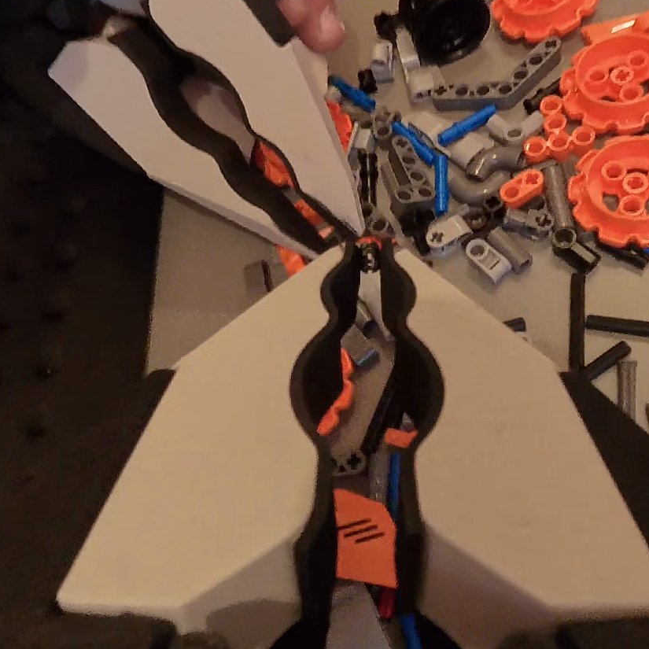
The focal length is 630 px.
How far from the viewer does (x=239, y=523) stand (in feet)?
0.238

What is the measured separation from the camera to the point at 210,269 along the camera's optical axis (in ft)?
0.833

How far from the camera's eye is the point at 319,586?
0.575 feet

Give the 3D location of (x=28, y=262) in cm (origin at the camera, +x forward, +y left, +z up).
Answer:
(26.1, 11.6, 2.5)

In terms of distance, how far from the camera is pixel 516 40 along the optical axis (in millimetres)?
241

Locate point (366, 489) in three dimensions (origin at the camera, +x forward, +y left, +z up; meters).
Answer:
(0.198, -0.014, -0.052)

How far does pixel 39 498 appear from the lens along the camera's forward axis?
77mm

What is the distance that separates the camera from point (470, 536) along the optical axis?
0.228 ft

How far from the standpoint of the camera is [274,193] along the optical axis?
213 mm

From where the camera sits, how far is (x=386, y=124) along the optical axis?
24.0 cm

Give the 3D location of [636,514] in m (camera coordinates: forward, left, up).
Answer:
(0.071, -0.036, -0.022)

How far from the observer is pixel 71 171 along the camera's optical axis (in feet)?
0.894
